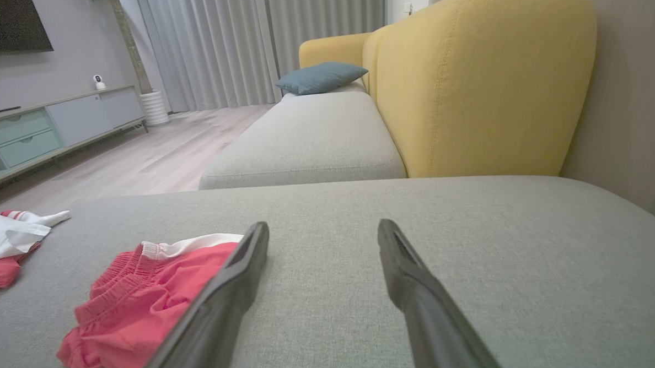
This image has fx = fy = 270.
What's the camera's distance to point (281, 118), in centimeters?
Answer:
109.8 cm
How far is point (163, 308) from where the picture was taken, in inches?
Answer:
8.9 in
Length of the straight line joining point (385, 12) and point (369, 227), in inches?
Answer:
143.9 in
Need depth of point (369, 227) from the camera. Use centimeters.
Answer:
35.4 cm
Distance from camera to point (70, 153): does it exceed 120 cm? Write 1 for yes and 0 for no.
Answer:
1
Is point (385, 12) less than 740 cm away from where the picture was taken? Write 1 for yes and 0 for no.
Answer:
1
